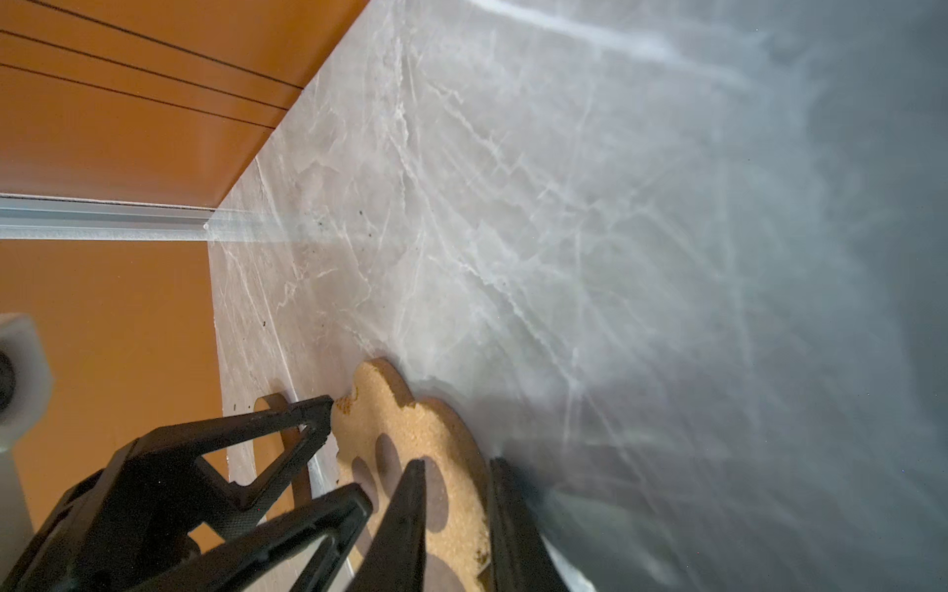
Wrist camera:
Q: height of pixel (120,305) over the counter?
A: 0.096 metres
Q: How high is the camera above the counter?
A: 0.072 metres
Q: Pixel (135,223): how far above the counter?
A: 0.074 metres
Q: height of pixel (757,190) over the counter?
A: 0.000 metres
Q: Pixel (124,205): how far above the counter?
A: 0.083 metres
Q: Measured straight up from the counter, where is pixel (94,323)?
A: 0.122 metres
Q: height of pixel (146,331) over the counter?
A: 0.072 metres
